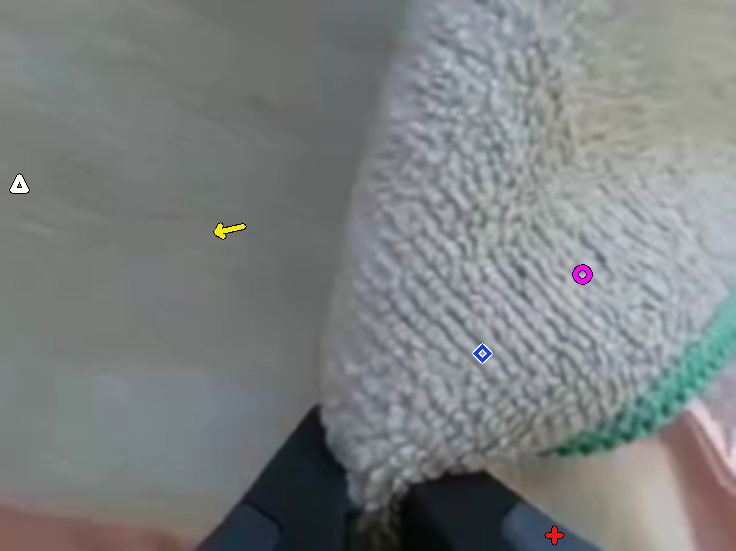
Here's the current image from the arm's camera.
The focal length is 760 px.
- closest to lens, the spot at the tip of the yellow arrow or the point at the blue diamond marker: point at the blue diamond marker
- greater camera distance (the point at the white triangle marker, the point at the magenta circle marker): point at the white triangle marker
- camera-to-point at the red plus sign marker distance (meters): 0.07
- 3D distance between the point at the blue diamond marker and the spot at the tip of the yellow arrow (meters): 0.11
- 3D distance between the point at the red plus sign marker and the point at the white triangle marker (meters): 0.17
